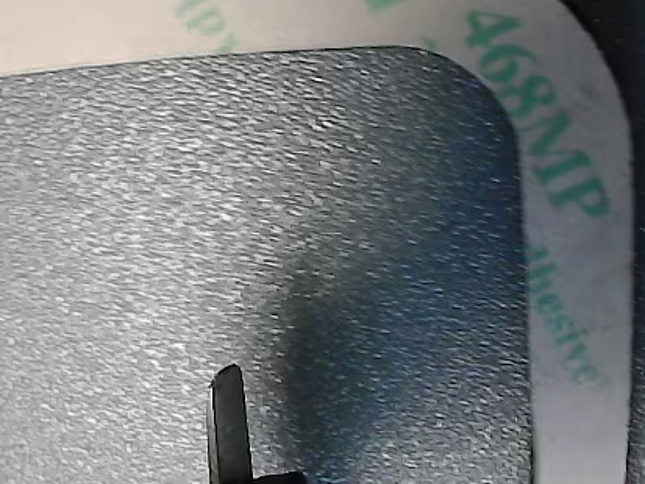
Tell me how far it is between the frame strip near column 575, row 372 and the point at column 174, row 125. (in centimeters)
5.0cm
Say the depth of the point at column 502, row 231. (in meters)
0.112m
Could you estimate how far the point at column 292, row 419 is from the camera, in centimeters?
12.8cm
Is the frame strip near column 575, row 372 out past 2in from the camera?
yes
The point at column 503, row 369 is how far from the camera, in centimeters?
12.0cm
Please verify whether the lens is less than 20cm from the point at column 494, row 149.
yes
